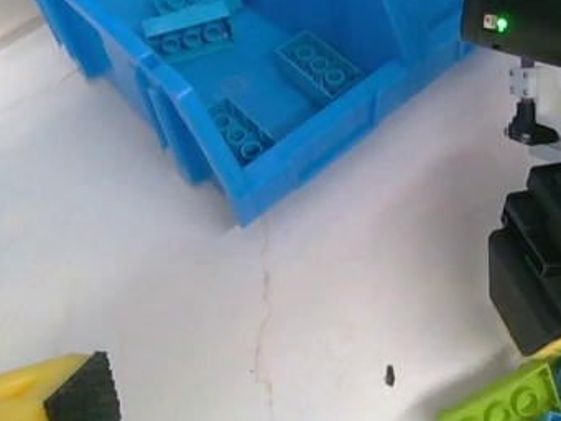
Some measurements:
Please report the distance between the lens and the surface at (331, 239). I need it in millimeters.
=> 403 millimeters
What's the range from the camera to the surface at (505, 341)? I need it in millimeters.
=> 357 millimeters
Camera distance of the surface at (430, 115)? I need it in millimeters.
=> 446 millimeters
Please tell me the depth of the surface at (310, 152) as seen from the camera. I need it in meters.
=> 0.383 meters
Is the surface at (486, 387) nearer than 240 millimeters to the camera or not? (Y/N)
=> N
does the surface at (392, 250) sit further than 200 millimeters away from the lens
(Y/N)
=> Y
